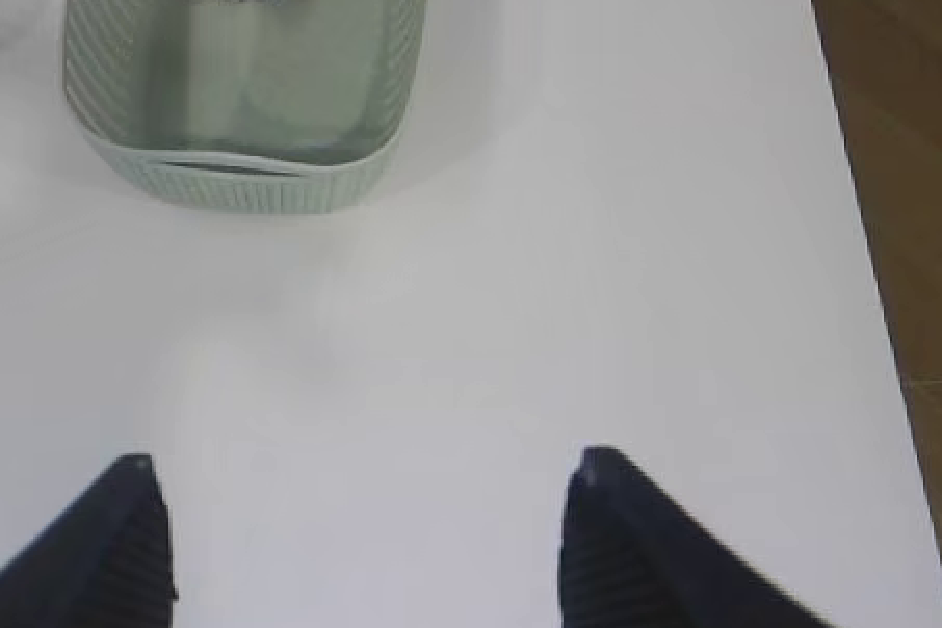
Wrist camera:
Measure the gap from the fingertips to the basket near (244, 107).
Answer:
16.7 inches
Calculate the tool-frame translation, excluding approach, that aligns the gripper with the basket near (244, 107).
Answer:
2.1 inches left, then 2.8 inches down
